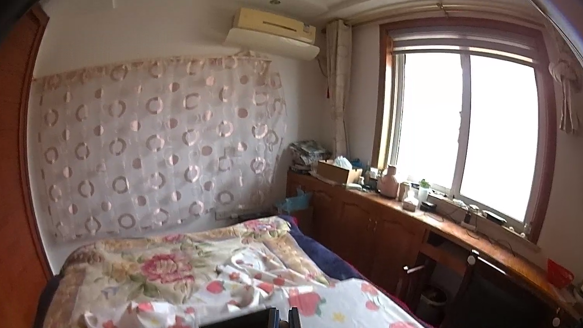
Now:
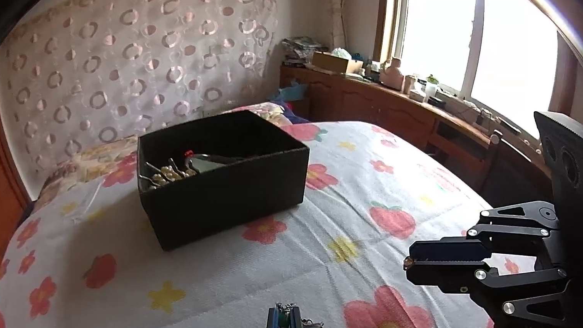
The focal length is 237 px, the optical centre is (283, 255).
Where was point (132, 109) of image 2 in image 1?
[151, 201]
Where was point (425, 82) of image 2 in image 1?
[418, 186]
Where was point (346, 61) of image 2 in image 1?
[347, 172]
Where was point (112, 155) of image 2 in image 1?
[134, 254]
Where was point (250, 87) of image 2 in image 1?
[259, 193]
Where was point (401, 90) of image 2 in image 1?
[396, 198]
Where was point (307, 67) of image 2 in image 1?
[312, 175]
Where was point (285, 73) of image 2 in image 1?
[291, 179]
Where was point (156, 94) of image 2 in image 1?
[173, 190]
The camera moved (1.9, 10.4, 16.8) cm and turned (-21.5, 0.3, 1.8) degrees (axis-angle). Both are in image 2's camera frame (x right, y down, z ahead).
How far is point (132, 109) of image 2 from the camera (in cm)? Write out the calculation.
In image 1: (151, 201)
Lens distortion: too large to triangulate
Depth ≈ 129.9 cm
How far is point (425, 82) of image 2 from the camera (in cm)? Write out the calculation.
In image 1: (418, 186)
Lens distortion: too large to triangulate
Depth ≈ 107.8 cm
